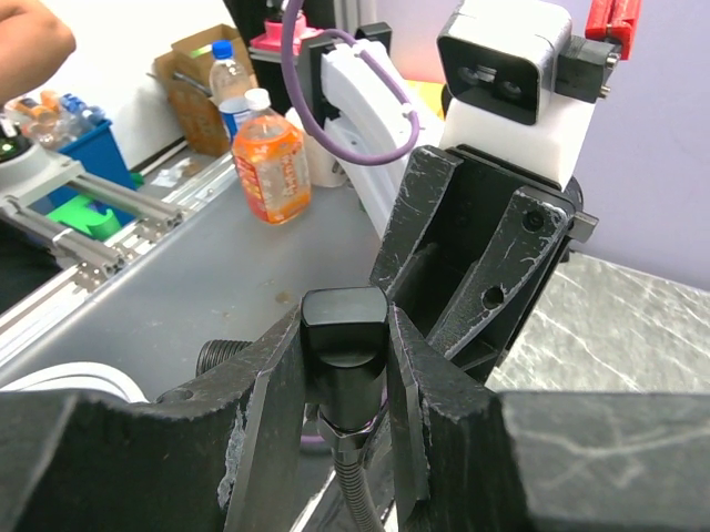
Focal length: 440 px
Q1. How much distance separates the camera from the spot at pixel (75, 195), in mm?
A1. 813 mm.

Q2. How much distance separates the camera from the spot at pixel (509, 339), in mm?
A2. 202 mm.

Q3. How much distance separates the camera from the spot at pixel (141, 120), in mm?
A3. 2231 mm.

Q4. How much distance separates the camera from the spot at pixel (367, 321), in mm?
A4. 121 mm.

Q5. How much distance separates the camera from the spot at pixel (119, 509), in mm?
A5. 41 mm.

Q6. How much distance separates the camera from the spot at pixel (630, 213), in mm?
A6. 598 mm.

